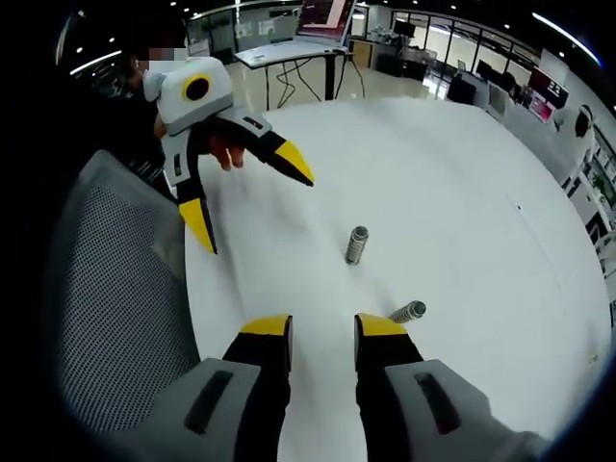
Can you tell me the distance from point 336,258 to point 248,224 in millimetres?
119

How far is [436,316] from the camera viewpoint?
0.180 meters

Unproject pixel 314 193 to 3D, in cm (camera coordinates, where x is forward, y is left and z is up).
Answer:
(28.2, 0.2, 4.8)

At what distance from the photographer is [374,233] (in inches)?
9.59

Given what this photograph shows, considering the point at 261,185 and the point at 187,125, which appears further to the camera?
the point at 261,185

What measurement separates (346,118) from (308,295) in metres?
0.393

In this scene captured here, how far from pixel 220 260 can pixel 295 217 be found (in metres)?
0.108

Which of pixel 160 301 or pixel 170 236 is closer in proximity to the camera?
pixel 160 301

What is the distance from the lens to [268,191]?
0.941 feet

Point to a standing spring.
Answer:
(358, 244)

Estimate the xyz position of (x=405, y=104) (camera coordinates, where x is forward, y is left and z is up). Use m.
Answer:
(0.500, -0.276, 0.380)

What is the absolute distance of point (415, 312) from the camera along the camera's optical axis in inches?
5.29

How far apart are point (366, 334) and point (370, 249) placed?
156 mm

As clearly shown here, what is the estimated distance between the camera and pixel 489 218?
0.256m

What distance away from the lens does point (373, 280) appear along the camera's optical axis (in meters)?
0.209

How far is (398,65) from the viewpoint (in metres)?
3.203

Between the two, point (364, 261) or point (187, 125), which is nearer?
point (187, 125)

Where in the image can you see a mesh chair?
(115,308)

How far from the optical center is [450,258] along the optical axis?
8.65 inches
